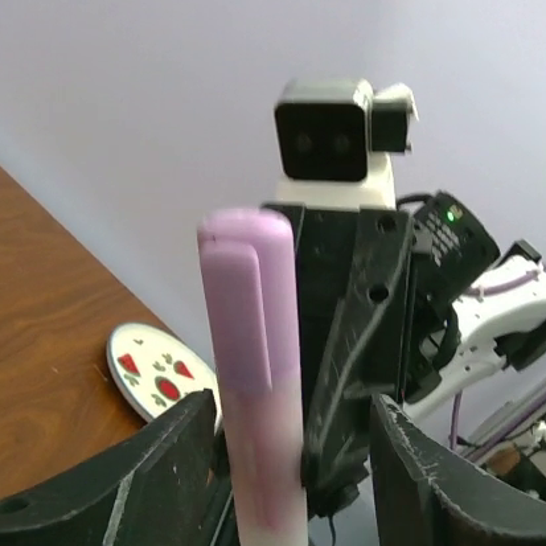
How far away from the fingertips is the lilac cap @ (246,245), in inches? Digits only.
2.0
